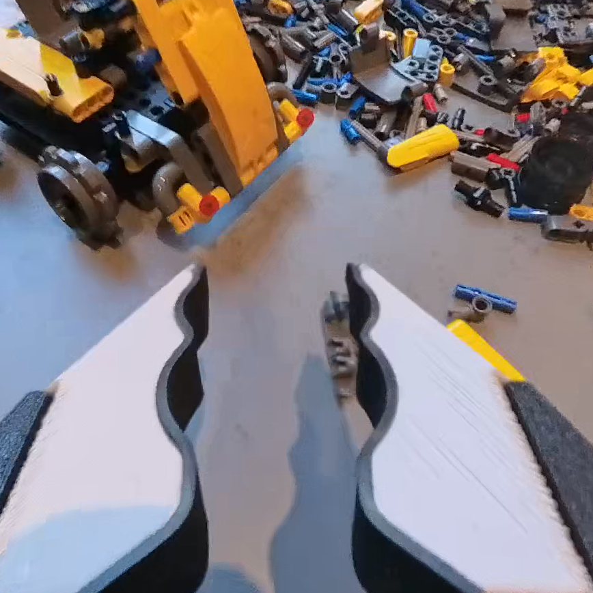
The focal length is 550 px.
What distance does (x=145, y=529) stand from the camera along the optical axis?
0.07m

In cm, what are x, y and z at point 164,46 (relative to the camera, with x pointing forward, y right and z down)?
(19.3, -4.5, -8.5)

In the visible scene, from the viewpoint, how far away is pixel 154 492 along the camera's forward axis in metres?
0.07

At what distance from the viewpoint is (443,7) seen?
1.091 feet

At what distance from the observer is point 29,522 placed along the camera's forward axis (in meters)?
0.07

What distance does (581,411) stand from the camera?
19.7 cm

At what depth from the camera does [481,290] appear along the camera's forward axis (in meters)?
0.23

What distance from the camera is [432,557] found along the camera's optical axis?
0.215 feet

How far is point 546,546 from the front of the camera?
0.07 m

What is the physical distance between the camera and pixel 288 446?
7.38 inches
